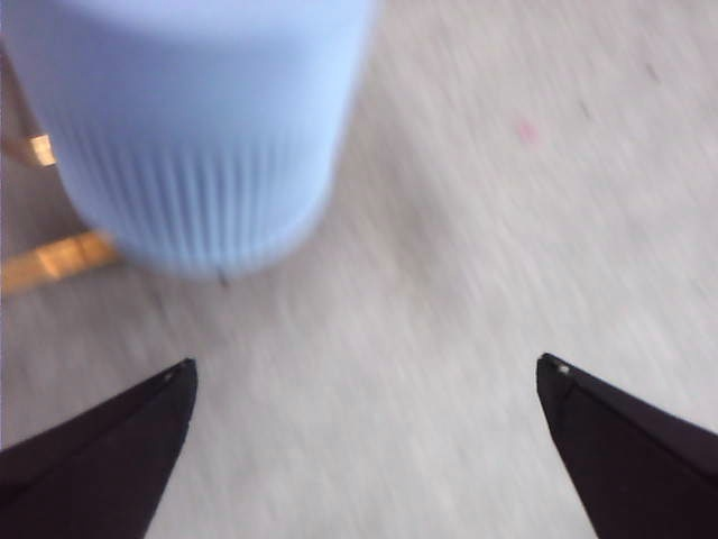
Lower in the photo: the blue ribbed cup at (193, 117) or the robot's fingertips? the robot's fingertips
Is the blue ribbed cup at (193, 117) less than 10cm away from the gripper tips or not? yes
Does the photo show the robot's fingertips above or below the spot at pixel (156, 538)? above
